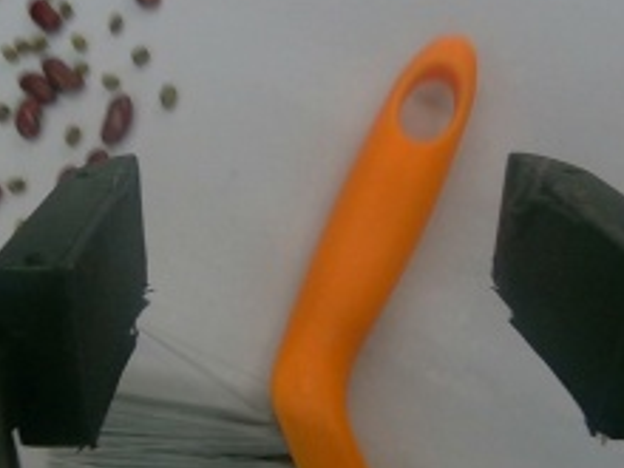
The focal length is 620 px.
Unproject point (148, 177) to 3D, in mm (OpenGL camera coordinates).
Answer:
(-49, 17, -181)

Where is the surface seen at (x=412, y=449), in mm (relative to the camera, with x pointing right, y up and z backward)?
(26, -56, -164)

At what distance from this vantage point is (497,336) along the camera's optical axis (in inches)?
6.77

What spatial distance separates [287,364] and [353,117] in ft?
0.253

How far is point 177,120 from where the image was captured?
18.6 centimetres

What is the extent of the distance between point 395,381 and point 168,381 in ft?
0.200

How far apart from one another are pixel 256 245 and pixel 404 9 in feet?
0.296

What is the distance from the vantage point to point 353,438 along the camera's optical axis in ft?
0.508

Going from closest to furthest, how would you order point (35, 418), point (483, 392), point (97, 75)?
1. point (35, 418)
2. point (483, 392)
3. point (97, 75)

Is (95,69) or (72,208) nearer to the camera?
(72,208)

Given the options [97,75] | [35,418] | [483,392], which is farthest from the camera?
[97,75]

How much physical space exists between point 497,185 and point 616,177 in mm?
35

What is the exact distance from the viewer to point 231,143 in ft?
0.605

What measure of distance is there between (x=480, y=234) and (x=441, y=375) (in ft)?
0.136

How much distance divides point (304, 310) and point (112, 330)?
8.1 centimetres

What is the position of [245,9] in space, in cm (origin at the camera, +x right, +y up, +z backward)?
(-2.2, 7.3, -19.6)

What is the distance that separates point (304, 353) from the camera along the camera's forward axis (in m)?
0.156

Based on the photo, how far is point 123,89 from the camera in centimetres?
18.8

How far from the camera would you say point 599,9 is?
0.650ft

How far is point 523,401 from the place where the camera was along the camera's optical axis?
168 mm

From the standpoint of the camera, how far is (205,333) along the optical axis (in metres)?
0.171

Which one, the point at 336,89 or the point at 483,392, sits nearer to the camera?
the point at 483,392

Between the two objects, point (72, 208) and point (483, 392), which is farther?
point (483, 392)
